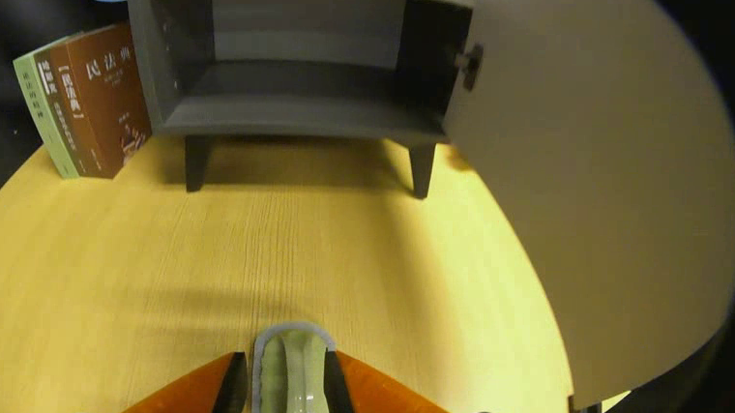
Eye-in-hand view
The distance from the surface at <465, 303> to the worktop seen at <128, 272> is 38 cm.
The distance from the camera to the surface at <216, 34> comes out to 47 cm.
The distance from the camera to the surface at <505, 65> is 24 cm.
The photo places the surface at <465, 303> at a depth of 33 cm.
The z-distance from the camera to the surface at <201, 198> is 36 cm.
